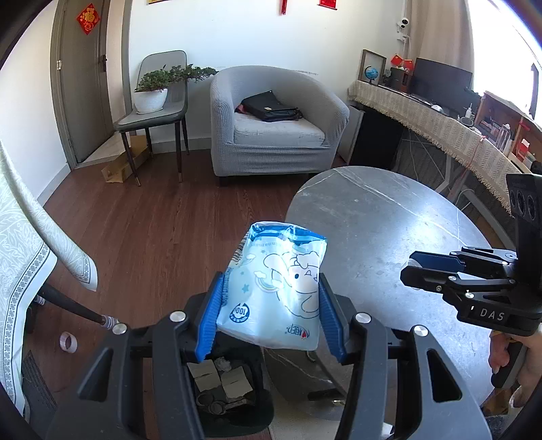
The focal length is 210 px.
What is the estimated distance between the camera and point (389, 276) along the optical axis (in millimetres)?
207

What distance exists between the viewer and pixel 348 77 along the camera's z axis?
1287 mm

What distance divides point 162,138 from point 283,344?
1.726 meters

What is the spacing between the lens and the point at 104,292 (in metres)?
0.625

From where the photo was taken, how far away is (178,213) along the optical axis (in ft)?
3.290

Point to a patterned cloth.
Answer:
(30, 250)

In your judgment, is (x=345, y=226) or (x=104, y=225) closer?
(x=345, y=226)

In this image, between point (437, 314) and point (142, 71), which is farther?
point (142, 71)

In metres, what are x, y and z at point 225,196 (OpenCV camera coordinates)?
(-0.240, -0.151, 1.126)

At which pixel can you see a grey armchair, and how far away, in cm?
[274,125], 99.1 cm

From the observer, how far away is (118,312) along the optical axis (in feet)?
1.923

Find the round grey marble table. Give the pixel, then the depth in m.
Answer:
[373,217], 0.282 m

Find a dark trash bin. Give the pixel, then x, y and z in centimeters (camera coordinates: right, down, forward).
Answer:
(234, 393), at (-9.6, 46.5, 42.7)

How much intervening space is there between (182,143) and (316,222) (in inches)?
60.73

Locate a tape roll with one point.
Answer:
(68, 342)

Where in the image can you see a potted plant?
[152, 98]

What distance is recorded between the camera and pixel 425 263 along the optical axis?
15.9cm

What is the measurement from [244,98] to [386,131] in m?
1.129

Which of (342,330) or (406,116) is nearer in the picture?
(342,330)

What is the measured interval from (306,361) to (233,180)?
105.9 cm

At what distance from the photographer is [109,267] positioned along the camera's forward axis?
714 millimetres

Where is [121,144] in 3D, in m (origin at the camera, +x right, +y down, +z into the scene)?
(-1.533, -0.827, 1.635)

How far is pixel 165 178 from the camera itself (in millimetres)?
1225
